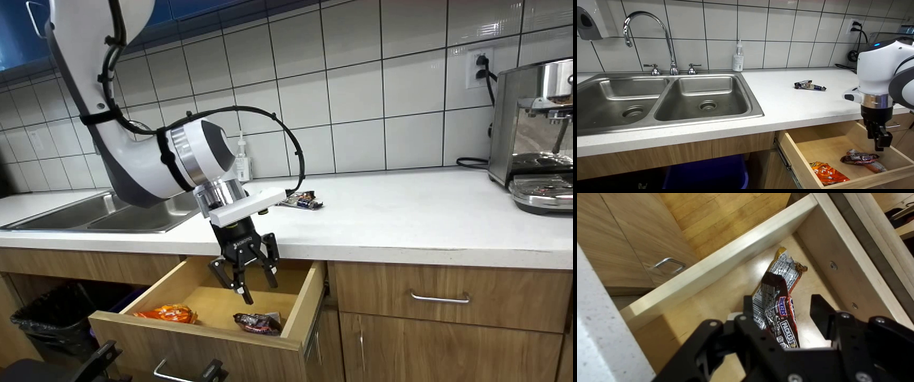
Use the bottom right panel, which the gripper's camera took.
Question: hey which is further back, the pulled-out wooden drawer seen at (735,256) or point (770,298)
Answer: point (770,298)

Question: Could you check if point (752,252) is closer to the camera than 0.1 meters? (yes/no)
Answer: no

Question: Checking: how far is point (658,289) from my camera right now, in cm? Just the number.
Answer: 18.4

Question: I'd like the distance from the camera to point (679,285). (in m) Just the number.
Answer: 0.184

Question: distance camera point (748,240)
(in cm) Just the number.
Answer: 18.4

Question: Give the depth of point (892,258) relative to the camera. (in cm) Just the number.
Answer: 16.3

